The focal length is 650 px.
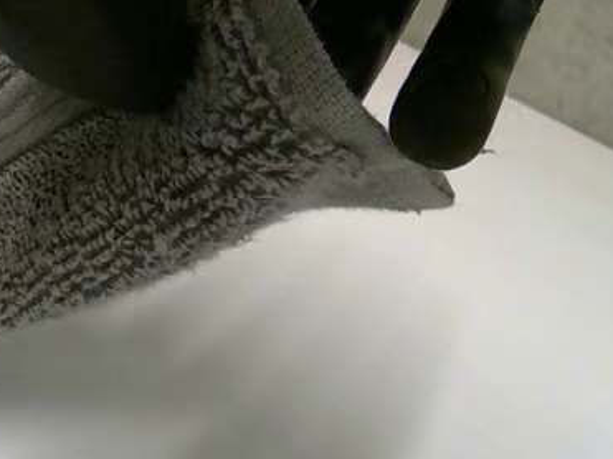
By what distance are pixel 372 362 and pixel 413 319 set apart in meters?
0.045

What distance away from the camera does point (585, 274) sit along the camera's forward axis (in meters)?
0.464

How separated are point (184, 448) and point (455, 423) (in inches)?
5.33

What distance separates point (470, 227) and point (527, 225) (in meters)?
0.055

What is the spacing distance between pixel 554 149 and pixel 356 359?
343 millimetres

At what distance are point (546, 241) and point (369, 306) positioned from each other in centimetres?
17.2

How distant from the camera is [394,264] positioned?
1.315 ft

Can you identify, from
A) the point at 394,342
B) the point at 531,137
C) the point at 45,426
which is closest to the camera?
the point at 45,426

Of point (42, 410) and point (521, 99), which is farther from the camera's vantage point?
point (521, 99)

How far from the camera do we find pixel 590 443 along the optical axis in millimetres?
354

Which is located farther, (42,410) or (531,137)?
(531,137)

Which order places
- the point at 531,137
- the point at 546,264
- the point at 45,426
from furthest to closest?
1. the point at 531,137
2. the point at 546,264
3. the point at 45,426

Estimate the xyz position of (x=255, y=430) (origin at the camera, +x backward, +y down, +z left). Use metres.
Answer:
(-0.294, 0.088, 0.023)

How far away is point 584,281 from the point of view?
0.457 metres

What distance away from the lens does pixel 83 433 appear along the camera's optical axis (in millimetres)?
265

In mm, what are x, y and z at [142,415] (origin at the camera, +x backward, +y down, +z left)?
(-280, 79, 70)

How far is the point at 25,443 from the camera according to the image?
254 millimetres

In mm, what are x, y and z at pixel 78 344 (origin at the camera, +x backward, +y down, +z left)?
(-292, 52, 103)

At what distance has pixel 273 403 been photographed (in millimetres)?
307

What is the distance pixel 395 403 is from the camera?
33.2 centimetres

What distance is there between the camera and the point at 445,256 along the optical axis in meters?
0.423

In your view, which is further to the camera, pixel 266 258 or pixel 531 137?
pixel 531 137

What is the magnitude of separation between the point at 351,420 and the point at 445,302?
109 millimetres
